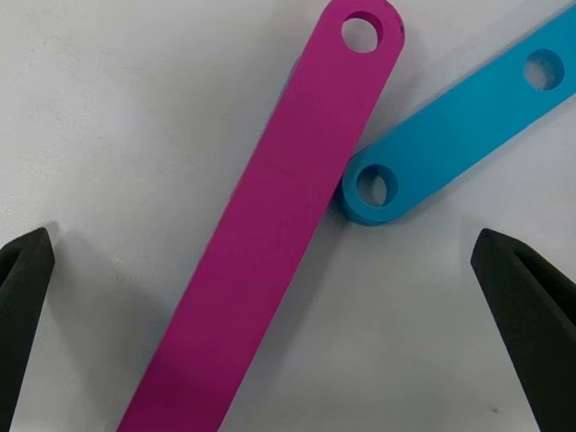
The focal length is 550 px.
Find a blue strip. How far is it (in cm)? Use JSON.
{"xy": [519, 93], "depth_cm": 13.1}
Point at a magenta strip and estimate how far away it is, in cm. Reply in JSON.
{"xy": [259, 259], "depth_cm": 11.9}
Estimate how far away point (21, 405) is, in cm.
13.1
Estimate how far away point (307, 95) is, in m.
0.119
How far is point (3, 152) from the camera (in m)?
0.131
